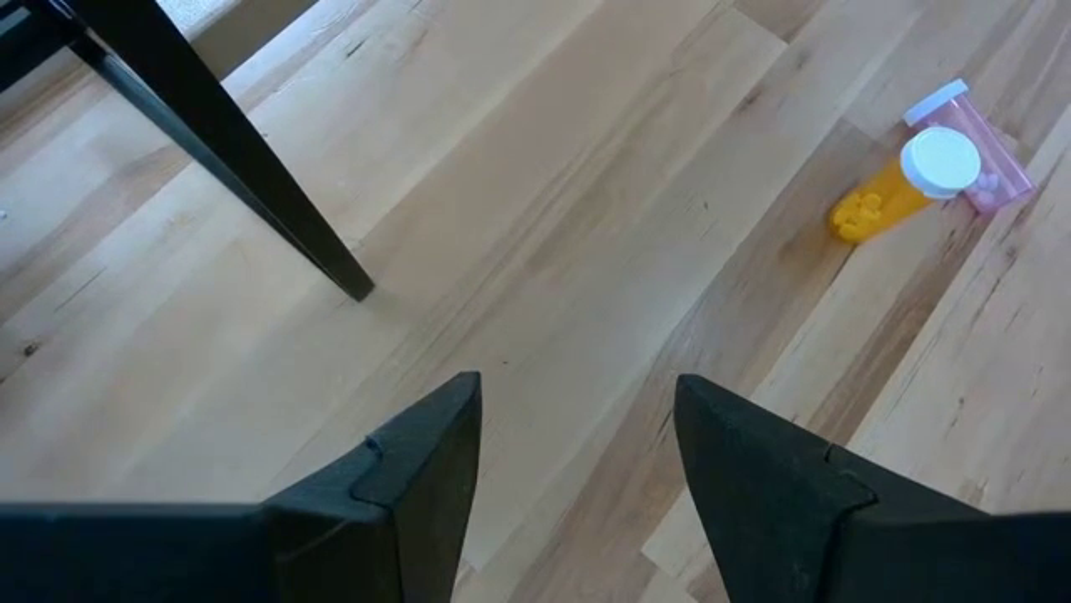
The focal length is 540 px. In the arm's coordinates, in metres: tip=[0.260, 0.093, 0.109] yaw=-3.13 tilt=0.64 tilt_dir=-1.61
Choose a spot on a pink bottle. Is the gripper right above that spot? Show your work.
Pink bottle: pixel (946, 109)
Spot straight below the gripper: (553, 437)
Gap right in the image ≈ 0.193 m
Gap up in the image ≈ 0.155 m
Image right, in the arm's axes = (cos(yaw), sin(yaw)) = (cos(-3.13), sin(-3.13)) = (-1.000, -0.012)
Image up, in the arm's axes = (-sin(yaw), cos(yaw)) = (0.012, -1.000)
Move = gap right × image right + gap up × image up = 0.193 × (-1.000, -0.012) + 0.155 × (0.012, -1.000) = (-0.191, -0.157) m
Target = tip + move = (0.260, 0.093) + (-0.191, -0.157) = (0.069, -0.064) m
Distance to move = √((-0.191)² + (-0.157)²) = 0.247 m
Lined up (within 0.02 m)? 0.247 ≥ 0.02, so no
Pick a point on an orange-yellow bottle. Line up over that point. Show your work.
Orange-yellow bottle: pixel (934, 168)
Spot straight below the gripper: (553, 437)
Gap right in the image ≈ 0.142 m
Gap up in the image ≈ 0.095 m
Image right, in the arm's axes = (cos(yaw), sin(yaw)) = (cos(-3.13), sin(-3.13)) = (-1.000, -0.012)
Image up, in the arm's axes = (-sin(yaw), cos(yaw)) = (0.012, -1.000)
Move = gap right × image right + gap up × image up = 0.142 × (-1.000, -0.012) + 0.095 × (0.012, -1.000) = (-0.141, -0.097) m
Target = tip + move = (0.260, 0.093) + (-0.141, -0.097) = (0.119, -0.004) m
Distance to move = √((-0.141)² + (-0.097)²) = 0.171 m
Lined up already (within 0.02 m)? 0.171 ≥ 0.02, so no
